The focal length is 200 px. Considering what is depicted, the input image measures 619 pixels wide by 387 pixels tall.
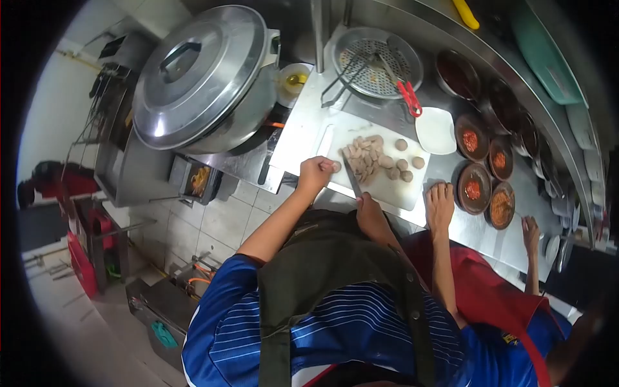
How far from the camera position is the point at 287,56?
0.73 m

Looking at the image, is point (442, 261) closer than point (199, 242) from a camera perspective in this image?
Yes

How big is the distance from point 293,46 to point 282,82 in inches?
7.59

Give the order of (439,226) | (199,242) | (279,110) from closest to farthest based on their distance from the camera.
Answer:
1. (439,226)
2. (279,110)
3. (199,242)

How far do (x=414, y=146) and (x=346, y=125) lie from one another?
0.678 feet

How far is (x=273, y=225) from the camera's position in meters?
0.40

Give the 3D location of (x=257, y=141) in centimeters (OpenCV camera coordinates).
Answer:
(-27.2, -23.0, 79.8)

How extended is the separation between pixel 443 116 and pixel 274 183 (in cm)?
67.7

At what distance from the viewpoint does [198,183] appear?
101.6cm

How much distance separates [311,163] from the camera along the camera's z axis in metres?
0.46

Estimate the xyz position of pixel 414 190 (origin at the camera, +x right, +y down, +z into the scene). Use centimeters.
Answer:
(26.4, -1.6, 51.3)

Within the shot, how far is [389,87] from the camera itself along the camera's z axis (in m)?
0.49

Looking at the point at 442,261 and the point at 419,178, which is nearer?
the point at 442,261

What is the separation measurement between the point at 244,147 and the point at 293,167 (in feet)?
1.26

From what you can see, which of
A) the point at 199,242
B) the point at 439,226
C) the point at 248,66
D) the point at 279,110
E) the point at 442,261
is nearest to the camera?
the point at 248,66

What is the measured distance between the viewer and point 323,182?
1.513 ft

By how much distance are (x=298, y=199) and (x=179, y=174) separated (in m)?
0.92

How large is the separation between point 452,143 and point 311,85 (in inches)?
18.73

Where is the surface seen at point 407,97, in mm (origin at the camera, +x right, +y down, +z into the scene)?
(218, -248, 418)

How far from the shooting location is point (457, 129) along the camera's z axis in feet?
1.62

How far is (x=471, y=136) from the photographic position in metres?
0.50

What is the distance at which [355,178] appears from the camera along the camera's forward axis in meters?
0.51
